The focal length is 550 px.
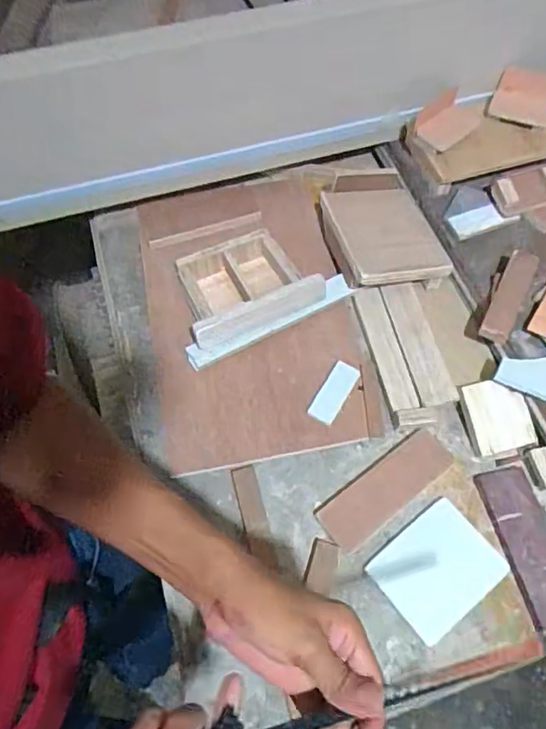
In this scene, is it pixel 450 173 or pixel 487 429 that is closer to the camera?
pixel 487 429

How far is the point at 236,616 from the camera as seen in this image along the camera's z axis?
338 millimetres

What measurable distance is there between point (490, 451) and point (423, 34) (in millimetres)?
540

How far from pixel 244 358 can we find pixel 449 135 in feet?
1.345

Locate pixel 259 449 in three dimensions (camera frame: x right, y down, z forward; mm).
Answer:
(-15, 96, 624)

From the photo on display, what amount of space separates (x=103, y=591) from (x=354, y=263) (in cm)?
46.6

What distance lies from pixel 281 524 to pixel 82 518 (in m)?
0.256

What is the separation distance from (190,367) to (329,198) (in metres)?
0.307

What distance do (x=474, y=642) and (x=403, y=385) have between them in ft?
0.883

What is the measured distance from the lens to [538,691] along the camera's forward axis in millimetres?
1184

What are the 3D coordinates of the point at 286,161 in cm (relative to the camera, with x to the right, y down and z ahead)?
(1.9, -27.8, 74.5)

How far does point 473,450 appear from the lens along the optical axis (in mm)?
624

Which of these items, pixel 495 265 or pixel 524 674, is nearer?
pixel 495 265

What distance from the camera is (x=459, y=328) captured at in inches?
26.24

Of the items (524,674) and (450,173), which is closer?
(450,173)

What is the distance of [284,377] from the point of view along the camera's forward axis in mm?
659

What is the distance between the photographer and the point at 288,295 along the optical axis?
25.69 inches

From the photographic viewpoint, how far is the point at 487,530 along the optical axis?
585mm

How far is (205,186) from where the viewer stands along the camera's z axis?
0.768 m

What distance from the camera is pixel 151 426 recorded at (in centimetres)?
63.7

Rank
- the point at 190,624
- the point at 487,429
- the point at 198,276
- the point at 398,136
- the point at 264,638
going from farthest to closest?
the point at 398,136 > the point at 198,276 > the point at 487,429 > the point at 190,624 > the point at 264,638

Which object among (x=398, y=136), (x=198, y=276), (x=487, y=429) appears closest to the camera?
(x=487, y=429)

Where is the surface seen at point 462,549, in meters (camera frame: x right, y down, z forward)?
(0.196, 0.191, 0.572)
